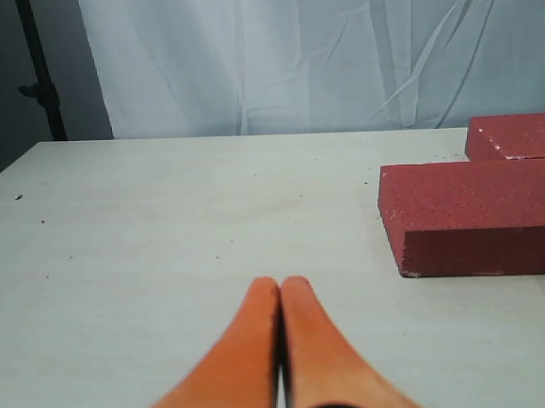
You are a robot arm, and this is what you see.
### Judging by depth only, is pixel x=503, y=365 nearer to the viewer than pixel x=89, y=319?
Yes.

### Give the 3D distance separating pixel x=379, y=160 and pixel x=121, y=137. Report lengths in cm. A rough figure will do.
About 44cm.

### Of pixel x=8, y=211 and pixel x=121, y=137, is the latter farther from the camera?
Yes.

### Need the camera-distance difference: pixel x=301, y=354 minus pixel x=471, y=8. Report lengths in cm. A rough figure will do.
About -56cm.

